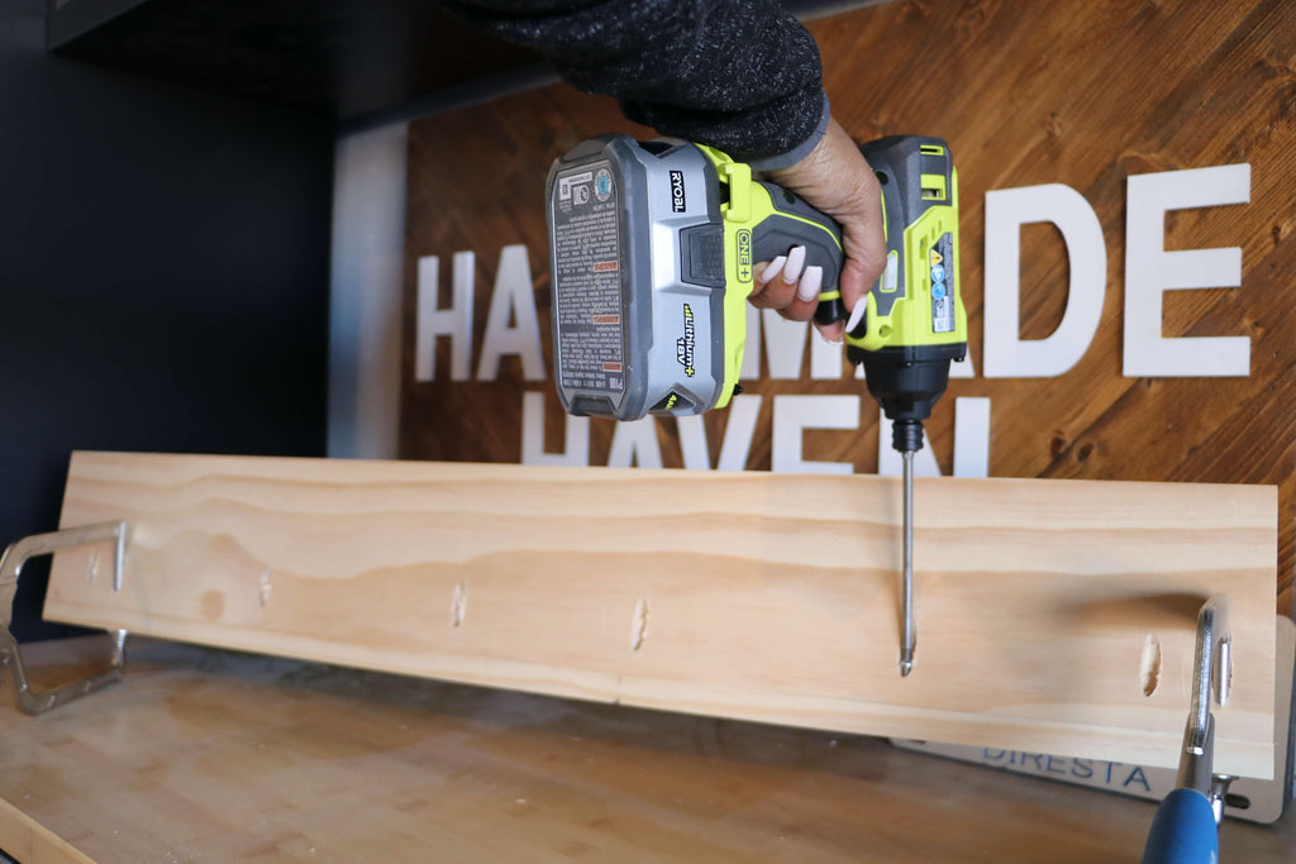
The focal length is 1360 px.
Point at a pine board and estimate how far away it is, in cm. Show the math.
Pixel: (708, 588)
Endpoints: (63, 552), (1271, 634)
Apparent size = √((1271 - 63)² + (634 - 552)²) = 1211 px
True size ≈ 78.4 cm
Depth = focal length × true size / apparent size = 1360 × 78.4 / 1211 = 88.0 cm
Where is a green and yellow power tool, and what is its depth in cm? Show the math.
Pixel: (701, 275)
Endpoints: (549, 252), (966, 321)
Apparent size = √((966 - 549)² + (321 - 252)²) = 423 px
True size ≈ 20.9 cm
Depth = focal length × true size / apparent size = 1360 × 20.9 / 423 = 67.2 cm
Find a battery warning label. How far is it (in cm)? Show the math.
Pixel: (589, 280)
Endpoints: (584, 166), (591, 388)
Apparent size = √((591 - 584)² + (388 - 166)²) = 222 px
True size ≈ 10.9 cm
Depth = focal length × true size / apparent size = 1360 × 10.9 / 222 = 66.8 cm
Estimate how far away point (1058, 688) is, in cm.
77.8
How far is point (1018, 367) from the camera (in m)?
1.034
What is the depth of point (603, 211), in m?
0.652
